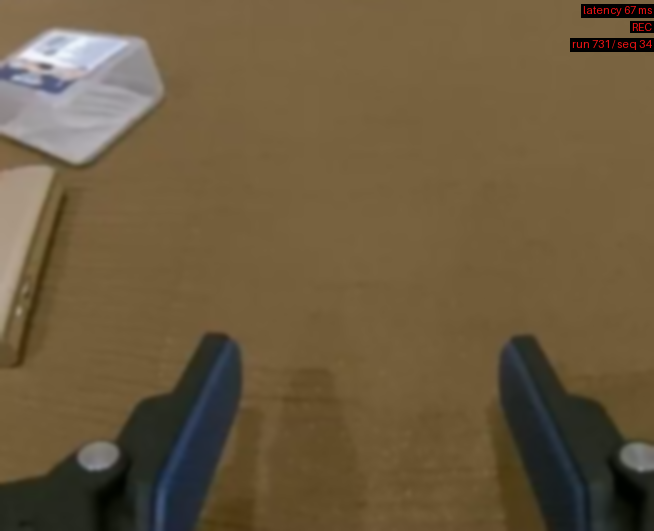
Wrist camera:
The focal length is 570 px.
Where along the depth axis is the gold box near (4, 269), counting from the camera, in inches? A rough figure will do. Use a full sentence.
From the lens, the gold box near (4, 269) is about 6 in away.

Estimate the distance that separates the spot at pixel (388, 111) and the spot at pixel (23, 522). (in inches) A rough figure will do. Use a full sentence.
Between the spot at pixel (388, 111) and the spot at pixel (23, 522), the distance is 7 in.

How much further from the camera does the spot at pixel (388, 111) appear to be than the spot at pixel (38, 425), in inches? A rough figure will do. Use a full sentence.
Relative to the spot at pixel (38, 425), the spot at pixel (388, 111) is further back by 3 in.

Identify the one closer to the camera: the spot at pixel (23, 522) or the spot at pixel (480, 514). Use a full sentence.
Of the spot at pixel (480, 514) and the spot at pixel (23, 522), the one nearer the lens is the spot at pixel (23, 522).

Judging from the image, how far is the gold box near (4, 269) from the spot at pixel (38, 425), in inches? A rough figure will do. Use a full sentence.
Going straight from the gold box near (4, 269) to the spot at pixel (38, 425) covers 2 in.

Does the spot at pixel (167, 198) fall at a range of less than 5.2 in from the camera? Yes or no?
No

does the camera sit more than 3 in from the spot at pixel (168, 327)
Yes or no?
Yes

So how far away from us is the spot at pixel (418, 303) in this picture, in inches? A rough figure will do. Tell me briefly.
The depth of the spot at pixel (418, 303) is 6 in.

